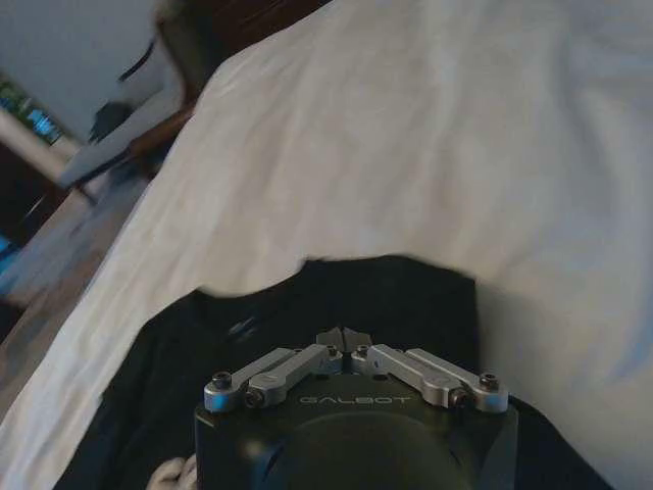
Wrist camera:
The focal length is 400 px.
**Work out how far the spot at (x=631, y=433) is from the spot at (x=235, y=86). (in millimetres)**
1166 millimetres.

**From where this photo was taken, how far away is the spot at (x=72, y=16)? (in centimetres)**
317.0 centimetres.

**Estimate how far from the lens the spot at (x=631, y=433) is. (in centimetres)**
23.2 centimetres.

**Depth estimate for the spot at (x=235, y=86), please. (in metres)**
1.150 metres.

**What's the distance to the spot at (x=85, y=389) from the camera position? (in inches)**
21.8 inches.

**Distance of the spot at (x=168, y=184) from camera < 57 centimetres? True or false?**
False.

